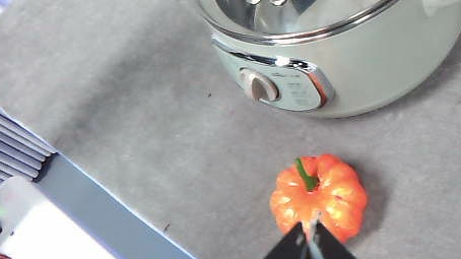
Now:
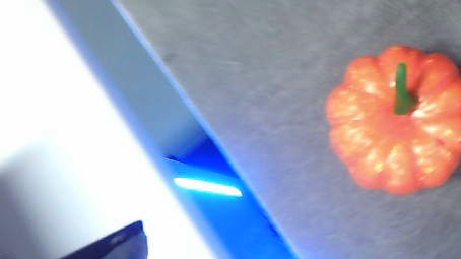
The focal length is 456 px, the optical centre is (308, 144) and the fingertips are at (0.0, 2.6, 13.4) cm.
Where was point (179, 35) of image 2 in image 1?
[171, 210]
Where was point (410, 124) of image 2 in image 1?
[318, 194]
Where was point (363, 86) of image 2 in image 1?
[285, 183]
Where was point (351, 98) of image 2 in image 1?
[280, 192]
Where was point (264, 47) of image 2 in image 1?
[229, 197]
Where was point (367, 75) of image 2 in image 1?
[285, 177]
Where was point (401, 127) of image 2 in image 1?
[313, 197]
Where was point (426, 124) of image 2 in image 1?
[327, 190]
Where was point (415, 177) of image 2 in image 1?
[332, 224]
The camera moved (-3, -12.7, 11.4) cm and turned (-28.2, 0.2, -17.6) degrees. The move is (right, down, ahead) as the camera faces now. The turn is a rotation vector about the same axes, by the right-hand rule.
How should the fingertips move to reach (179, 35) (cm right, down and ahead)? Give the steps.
In image 1: (171, 210)
Lens distortion: small
Corrected for the turn = (171, 210) rotated by (28.2, -0.2, 17.6) degrees = (181, -68)
Parallax in y = -68 - 35 = -103 px
Pixels from centre = -68 - 144 = -212 px
Depth = (focal length · move down - pixels from centre · move ahead) / parallax = (456 · (-12.7) - (-212) · 11.4) / (-103) = (-5791.2 - (-2416.8)) / (-103) = -3374.4 / (-103) = 32.8 cm
Right of the camera = (x - centre x) · depth / focal length = (179 - 308) · 32.8 / 456 = -9.3 cm
Down from the camera = (y - centre y) · depth / focal length = (35 - 144) · 32.8 / 456 = -7.8 cm
Offset = (right, down, depth) - fingertips = (-9.3, -7.8, 32.8) - (0.0, 2.6, 13.4) = (-9.3, -10.4, 19.4) cm
Between the fingers? no
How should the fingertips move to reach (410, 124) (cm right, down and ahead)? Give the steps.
In image 1: (318, 194)
Lens distortion: small
Corrected for the turn = (318, 194) rotated by (28.2, -0.2, 17.6) degrees = (337, -35)
Parallax in y = -35 - 124 = -159 px
Pixels from centre = -35 - 144 = -179 px
Depth = (focal length · move down - pixels from centre · move ahead) / parallax = (456 · (-12.7) - (-179) · 11.4) / (-159) = (-5791.2 - (-2040.6)) / (-159) = -3750.6 / (-159) = 23.6 cm
Right of the camera = (x - centre x) · depth / focal length = (410 - 308) · 23.6 / 456 = 5.3 cm
Down from the camera = (y - centre y) · depth / focal length = (124 - 144) · 23.6 / 456 = -1.0 cm
Offset = (right, down, depth) - fingertips = (5.3, -1.0, 23.6) - (0.0, 2.6, 13.4) = (5.3, -3.6, 10.2) cm
Between the fingers? no
